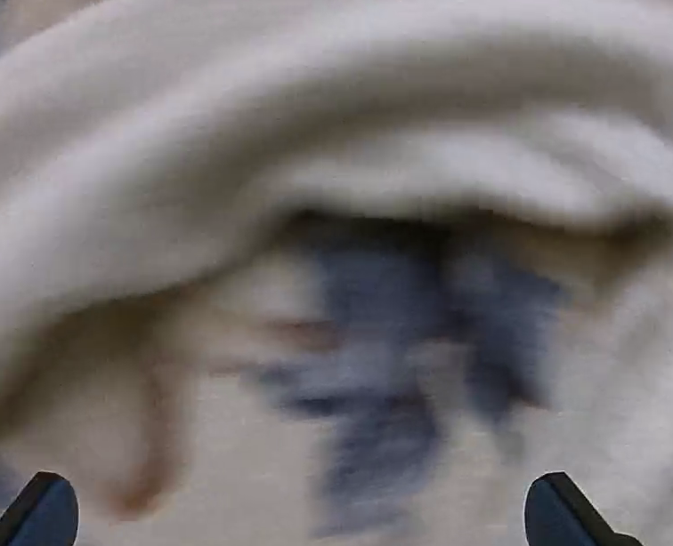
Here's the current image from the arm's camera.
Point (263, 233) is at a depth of 0.15 metres.
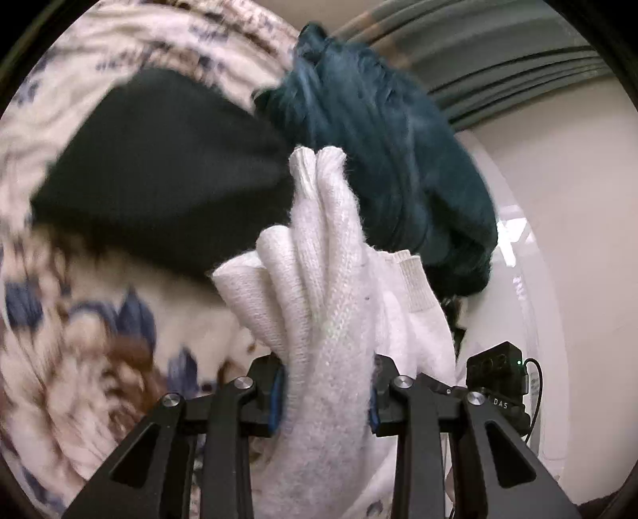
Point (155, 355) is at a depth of 0.16 metres.
